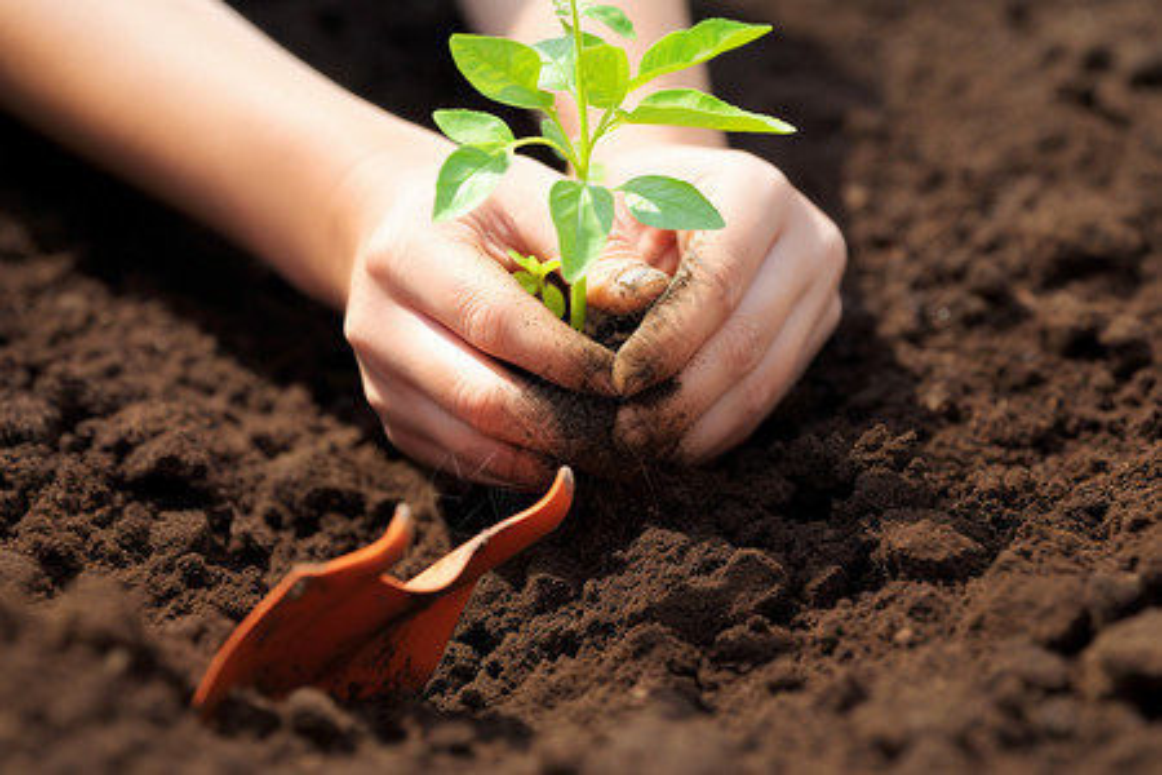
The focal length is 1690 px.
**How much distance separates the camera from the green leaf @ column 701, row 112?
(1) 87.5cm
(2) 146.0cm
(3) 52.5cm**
3

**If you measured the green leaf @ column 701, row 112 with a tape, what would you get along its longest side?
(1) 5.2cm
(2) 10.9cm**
1

